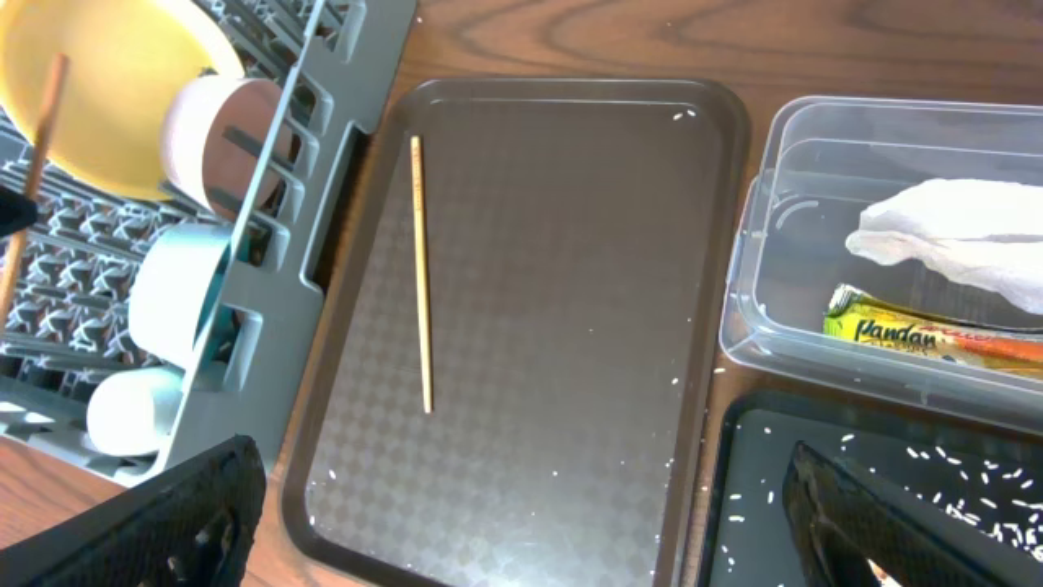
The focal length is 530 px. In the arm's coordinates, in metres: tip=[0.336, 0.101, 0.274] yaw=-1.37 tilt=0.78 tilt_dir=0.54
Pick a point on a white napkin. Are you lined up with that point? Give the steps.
White napkin: pixel (962, 225)
Where the gripper would land, going straight down: (648, 461)
Gap right in the picture ≈ 0.186 m
Gap up in the picture ≈ 0.130 m
Picture right, in the arm's axes = (cos(yaw), sin(yaw)) = (cos(-1.37), sin(-1.37)) = (0.199, -0.980)
Picture up, in the arm's axes = (-sin(yaw), cos(yaw)) = (0.980, 0.199)
Move = gap right × picture right + gap up × picture up = 0.186 × (0.199, -0.980) + 0.130 × (0.980, 0.199) = (0.164, -0.156) m
New position = tip + move = (0.336, 0.101) + (0.164, -0.156) = (0.500, -0.055) m
Length of the move = √(0.164² + (-0.156)²) = 0.226 m
Lined up (within 0.02 m)? 0.226 ≥ 0.02, so no
